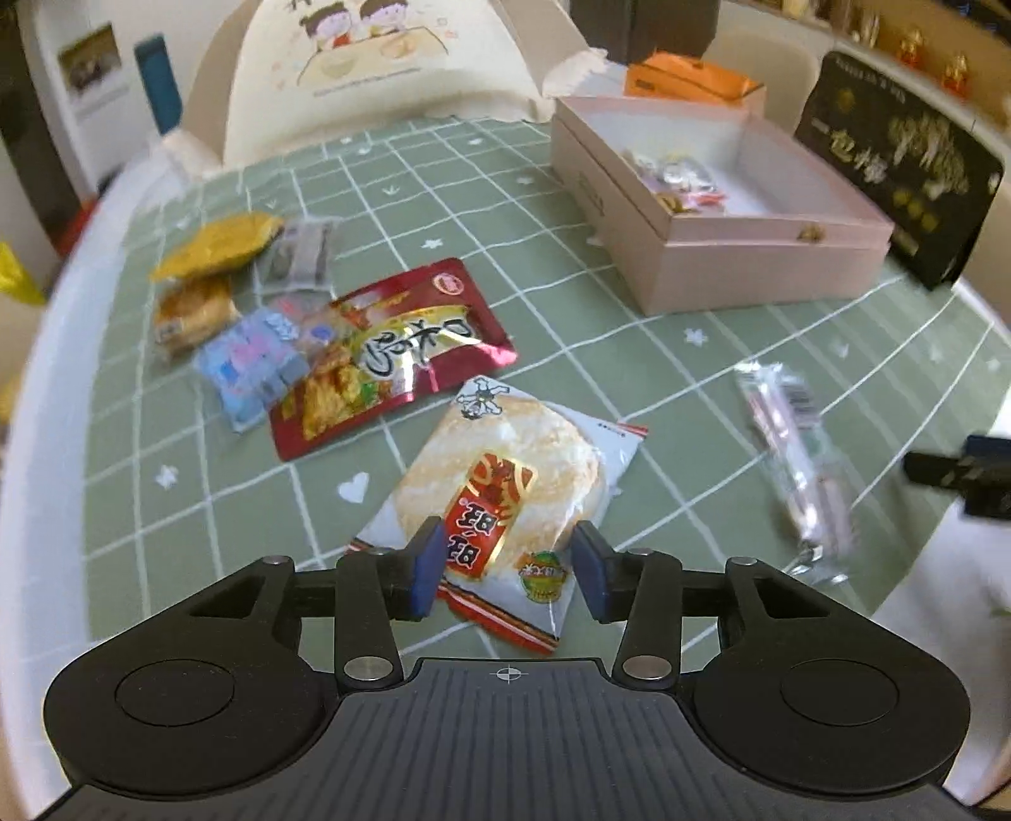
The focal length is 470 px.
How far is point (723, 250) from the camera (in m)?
0.221
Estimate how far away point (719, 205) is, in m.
0.329
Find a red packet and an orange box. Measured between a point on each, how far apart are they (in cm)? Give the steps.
Red packet: pixel (423, 331), depth ~ 22.7 cm
Orange box: pixel (665, 75), depth ~ 40.1 cm
Difference in the image plane ~ 39.9 cm
Depth difference = 40.1 - 22.7 = 17.4 cm
Distance = sqrt(difference in the image plane**2 + depth difference**2) = sqrt(39.9**2 + 17.4**2) = 43.5 cm
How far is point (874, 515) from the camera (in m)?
0.180
